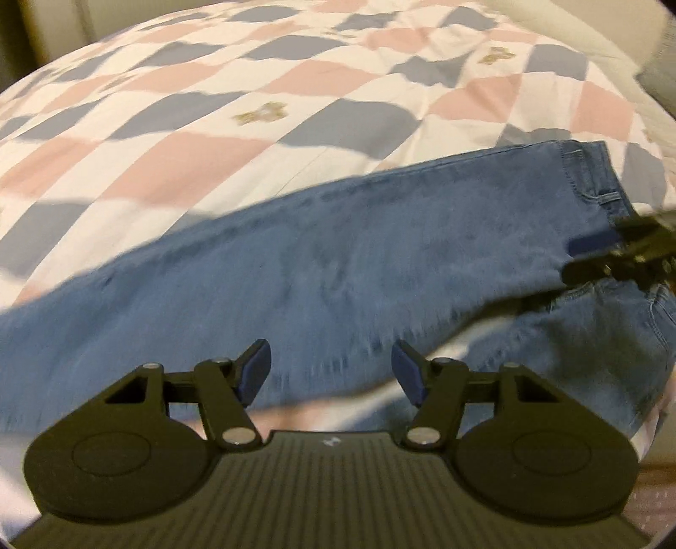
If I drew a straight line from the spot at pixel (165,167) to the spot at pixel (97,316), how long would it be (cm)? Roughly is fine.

19cm

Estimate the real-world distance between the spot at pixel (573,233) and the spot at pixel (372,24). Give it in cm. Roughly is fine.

64cm

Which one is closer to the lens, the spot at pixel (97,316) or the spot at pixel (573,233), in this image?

the spot at pixel (97,316)

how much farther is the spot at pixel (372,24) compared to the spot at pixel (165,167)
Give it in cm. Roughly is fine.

26cm

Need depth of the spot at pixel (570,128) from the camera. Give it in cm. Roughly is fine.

36cm

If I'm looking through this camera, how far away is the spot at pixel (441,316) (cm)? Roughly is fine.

23cm

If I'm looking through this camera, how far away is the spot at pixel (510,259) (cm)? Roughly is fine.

28cm

